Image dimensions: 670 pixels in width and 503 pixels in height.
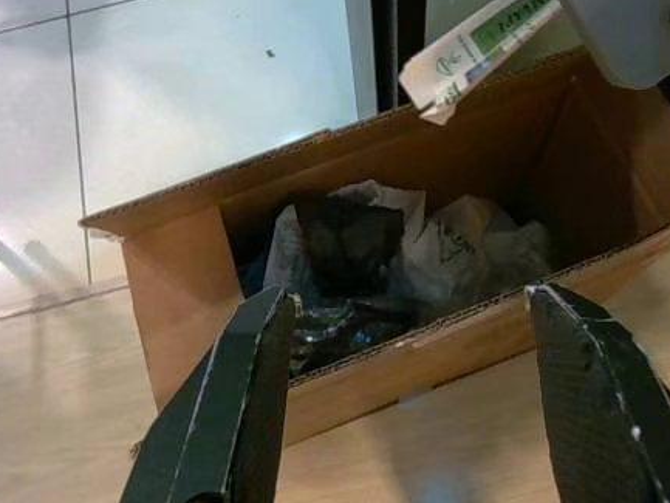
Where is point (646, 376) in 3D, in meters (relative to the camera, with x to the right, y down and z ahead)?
(0.038, 0.015, 0.076)

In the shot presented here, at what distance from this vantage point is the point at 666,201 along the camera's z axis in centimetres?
48.0

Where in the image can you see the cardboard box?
[378,338]

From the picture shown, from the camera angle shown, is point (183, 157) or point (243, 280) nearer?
point (243, 280)

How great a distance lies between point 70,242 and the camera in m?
0.874

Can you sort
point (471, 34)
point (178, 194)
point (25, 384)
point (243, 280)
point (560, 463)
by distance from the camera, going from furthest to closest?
point (25, 384) → point (243, 280) → point (178, 194) → point (471, 34) → point (560, 463)

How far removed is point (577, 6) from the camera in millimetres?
175

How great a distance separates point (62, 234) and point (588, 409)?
0.893 m

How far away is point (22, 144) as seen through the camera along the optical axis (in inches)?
36.58

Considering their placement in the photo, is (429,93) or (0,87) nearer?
(429,93)

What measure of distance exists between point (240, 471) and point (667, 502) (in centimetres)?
4.6

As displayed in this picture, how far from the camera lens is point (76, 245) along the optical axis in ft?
2.860

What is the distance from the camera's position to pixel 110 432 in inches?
30.91

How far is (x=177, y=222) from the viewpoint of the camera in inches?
20.47

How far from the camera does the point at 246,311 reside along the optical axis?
9.5 centimetres

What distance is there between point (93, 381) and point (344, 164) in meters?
0.475

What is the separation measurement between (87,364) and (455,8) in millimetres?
619

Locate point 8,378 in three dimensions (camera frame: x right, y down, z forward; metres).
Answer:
(-0.410, 0.160, 0.819)
